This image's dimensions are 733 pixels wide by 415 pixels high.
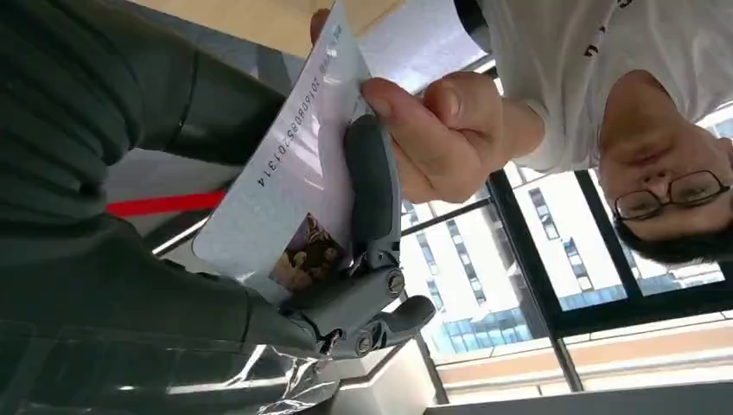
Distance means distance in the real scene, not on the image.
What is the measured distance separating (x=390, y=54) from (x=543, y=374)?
3.254 metres

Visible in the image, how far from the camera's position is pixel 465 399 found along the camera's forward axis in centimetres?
395.9

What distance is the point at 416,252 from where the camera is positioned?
13.520ft

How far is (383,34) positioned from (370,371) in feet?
8.780

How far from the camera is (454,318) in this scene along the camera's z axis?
13.119ft

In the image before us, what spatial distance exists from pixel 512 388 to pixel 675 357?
1431mm

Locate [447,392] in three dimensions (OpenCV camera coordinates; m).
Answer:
(0.874, 1.997, 4.067)

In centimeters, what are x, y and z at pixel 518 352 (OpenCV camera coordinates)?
(150.1, 141.3, 370.0)

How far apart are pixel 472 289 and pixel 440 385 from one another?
112.2 cm

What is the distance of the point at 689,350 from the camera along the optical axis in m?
2.875

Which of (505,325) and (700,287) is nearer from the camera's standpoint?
(700,287)

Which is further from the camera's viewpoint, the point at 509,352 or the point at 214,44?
the point at 509,352

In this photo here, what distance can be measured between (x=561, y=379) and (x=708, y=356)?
1.129 m

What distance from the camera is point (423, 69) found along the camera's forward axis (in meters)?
2.919

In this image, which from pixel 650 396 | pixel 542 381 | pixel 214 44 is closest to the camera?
pixel 214 44

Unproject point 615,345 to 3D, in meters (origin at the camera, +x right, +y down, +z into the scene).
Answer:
(2.105, 1.145, 3.136)

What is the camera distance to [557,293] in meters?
3.259

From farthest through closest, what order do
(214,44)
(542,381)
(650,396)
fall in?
1. (542,381)
2. (650,396)
3. (214,44)

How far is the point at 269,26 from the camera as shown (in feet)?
1.730

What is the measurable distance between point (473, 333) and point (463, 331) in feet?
0.328

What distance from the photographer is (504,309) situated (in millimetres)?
3706

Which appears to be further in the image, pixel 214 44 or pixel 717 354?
pixel 717 354

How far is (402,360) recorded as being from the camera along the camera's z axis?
3.680 metres
